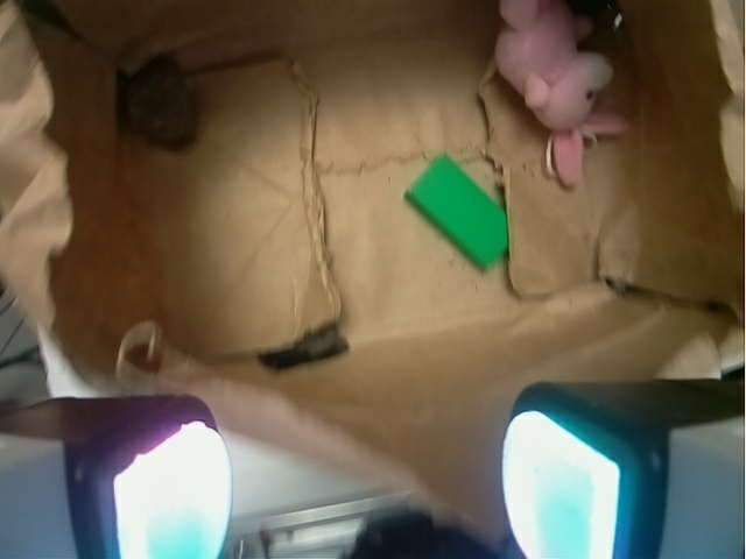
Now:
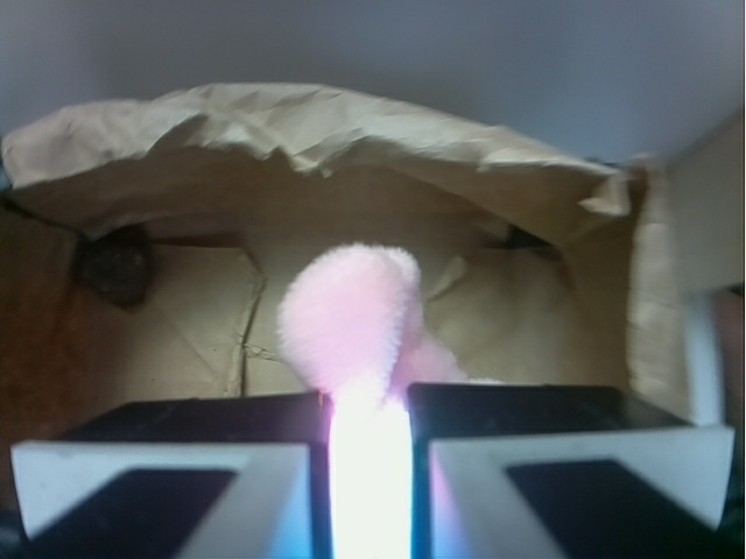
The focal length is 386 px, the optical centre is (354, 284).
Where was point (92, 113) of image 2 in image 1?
out of view
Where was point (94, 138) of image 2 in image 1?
out of view
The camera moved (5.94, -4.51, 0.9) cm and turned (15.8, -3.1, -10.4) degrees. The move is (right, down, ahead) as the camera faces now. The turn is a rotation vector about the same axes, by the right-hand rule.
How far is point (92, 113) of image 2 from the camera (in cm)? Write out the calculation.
Same point in image 1: out of view, so can't triangulate
Depth ≈ 11.5 cm
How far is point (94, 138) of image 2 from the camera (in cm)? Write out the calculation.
Same point in image 1: out of view, so can't triangulate
Depth ≈ 11.6 cm
